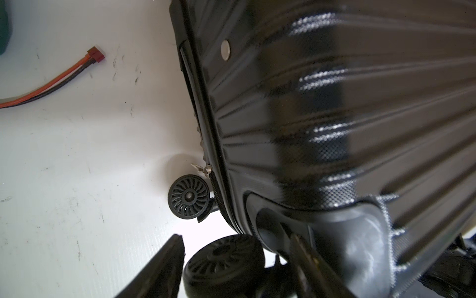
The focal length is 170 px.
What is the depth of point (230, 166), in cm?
15.1
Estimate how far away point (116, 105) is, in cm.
21.4
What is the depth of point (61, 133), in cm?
19.2
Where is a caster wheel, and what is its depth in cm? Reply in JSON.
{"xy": [189, 193], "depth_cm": 22.6}
